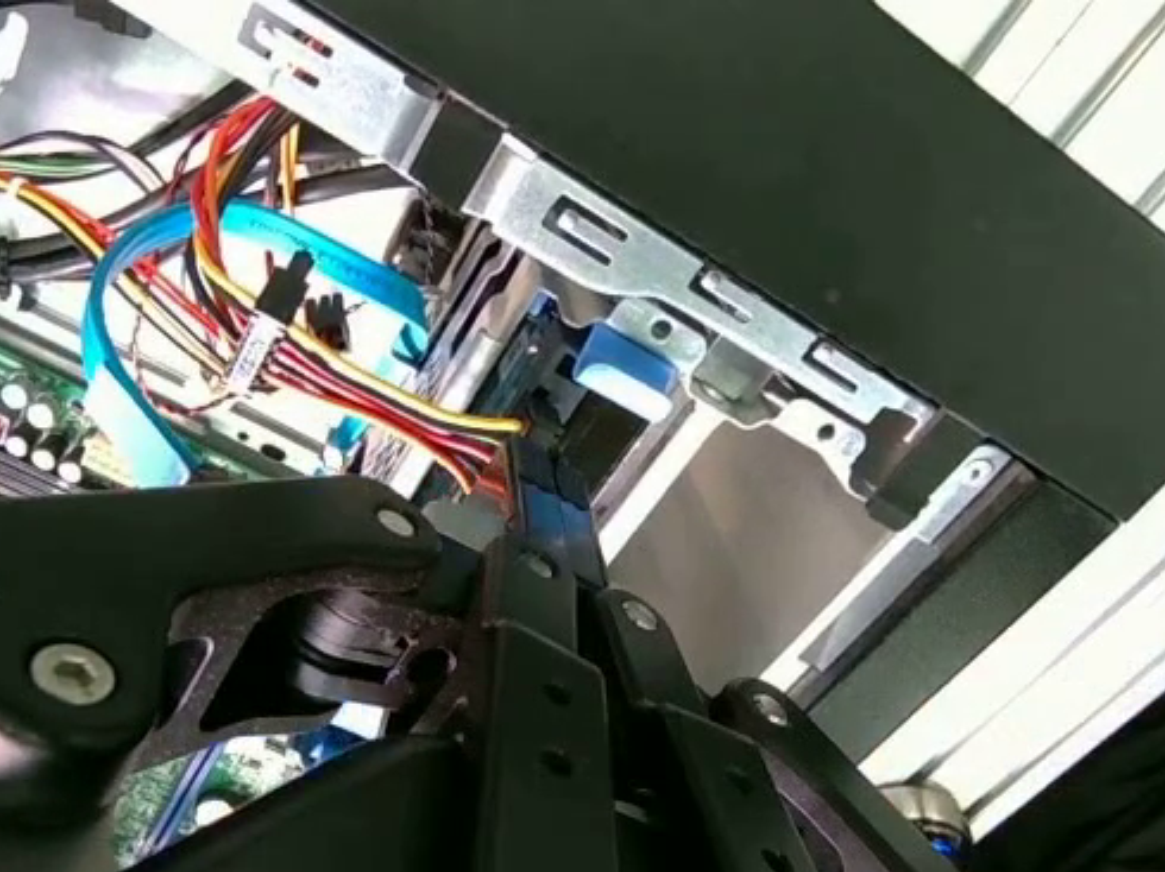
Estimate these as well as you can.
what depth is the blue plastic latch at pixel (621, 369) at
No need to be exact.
Approximately 15cm.

